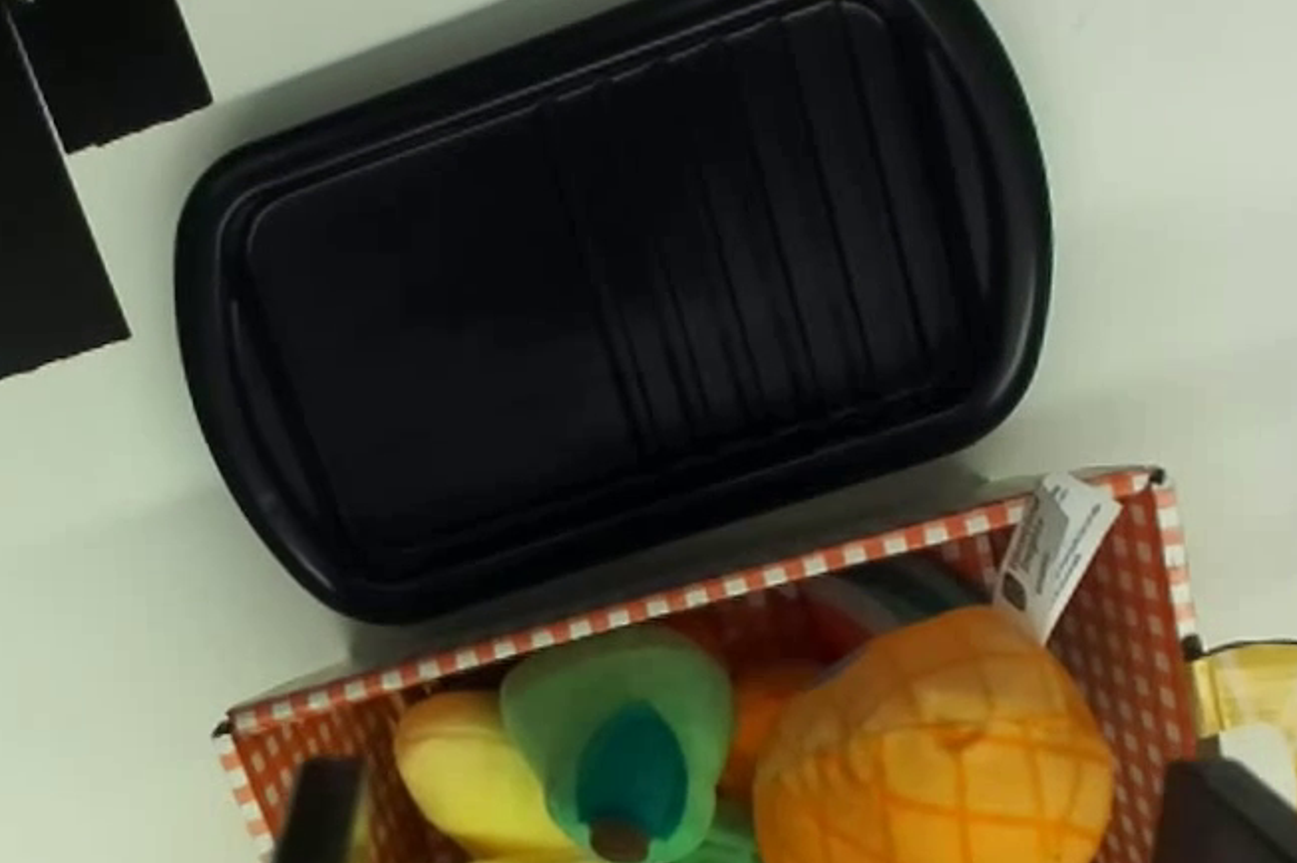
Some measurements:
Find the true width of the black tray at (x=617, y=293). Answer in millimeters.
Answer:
roughly 157 mm
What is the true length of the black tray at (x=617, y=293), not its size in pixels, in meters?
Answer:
It's about 0.259 m long.
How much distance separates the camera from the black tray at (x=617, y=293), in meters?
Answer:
Close to 0.458 m.
